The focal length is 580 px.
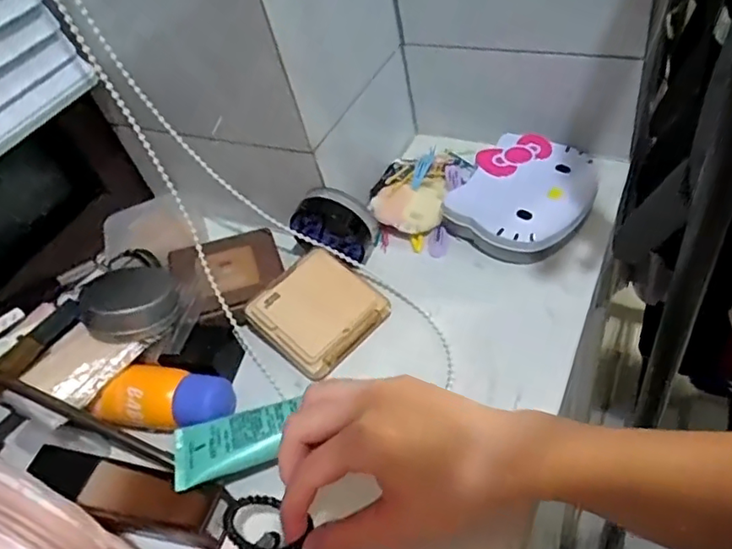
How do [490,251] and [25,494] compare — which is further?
[490,251]

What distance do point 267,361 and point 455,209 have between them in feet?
0.592

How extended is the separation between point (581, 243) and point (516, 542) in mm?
227

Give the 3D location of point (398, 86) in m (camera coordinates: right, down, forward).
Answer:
(0.031, -0.174, 0.533)

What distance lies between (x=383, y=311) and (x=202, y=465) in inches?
6.10

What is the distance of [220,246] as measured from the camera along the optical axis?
1.559 ft

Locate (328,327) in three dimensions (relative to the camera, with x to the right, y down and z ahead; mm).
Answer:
(-26, 37, 410)

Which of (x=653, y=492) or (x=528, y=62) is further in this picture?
(x=528, y=62)

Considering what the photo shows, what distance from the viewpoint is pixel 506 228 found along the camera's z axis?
0.419m

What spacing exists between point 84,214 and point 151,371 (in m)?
0.216

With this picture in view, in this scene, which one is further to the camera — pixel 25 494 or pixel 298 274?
pixel 298 274

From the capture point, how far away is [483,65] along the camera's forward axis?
1.593ft

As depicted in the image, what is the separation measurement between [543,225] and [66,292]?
15.49 inches

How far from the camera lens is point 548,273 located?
0.423 meters

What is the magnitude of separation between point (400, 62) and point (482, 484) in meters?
0.378

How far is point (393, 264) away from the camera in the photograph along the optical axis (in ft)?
1.484

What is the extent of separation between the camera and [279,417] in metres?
0.350

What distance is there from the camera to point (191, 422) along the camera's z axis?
36.6 cm

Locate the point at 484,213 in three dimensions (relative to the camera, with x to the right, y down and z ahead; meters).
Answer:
(0.090, -0.046, 0.431)

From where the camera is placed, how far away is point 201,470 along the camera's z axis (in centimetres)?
33.5

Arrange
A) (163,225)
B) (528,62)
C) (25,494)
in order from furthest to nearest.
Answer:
(163,225), (528,62), (25,494)

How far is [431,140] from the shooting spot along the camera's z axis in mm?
556

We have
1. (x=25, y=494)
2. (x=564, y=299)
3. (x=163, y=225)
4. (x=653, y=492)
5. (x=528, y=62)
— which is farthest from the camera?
(x=163, y=225)
